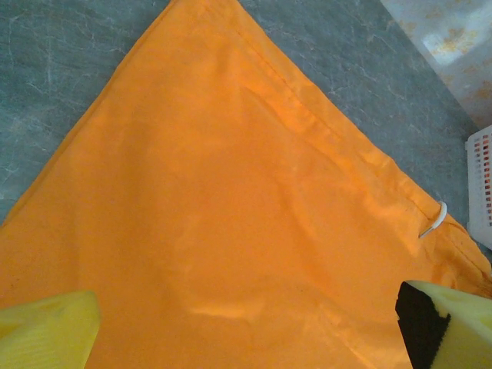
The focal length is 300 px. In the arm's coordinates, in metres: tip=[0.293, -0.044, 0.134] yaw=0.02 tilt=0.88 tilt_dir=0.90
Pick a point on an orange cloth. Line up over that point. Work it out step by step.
Orange cloth: pixel (240, 231)
Going straight down, the gripper lands at: (132, 270)
Offset right in the picture ≈ 0.082 m
Offset up in the picture ≈ 0.026 m
Picture right, in the arm's axes = (cos(yaw), sin(yaw)) = (cos(0.02), sin(0.02)) = (1.000, 0.020)
Picture up, in the arm's axes = (-sin(yaw), cos(yaw)) = (-0.020, 1.000)
Move = offset right · picture right + offset up · picture up = 0.082 · (1.000, 0.020) + 0.026 · (-0.020, 1.000) = (0.081, 0.028) m
Target = tip + move = (0.293, -0.044) + (0.081, 0.028) = (0.374, -0.016) m
Distance to move = √(0.081² + 0.028²) = 0.086 m
Lined up already (within 0.02 m)? 0.086 ≥ 0.02, so no
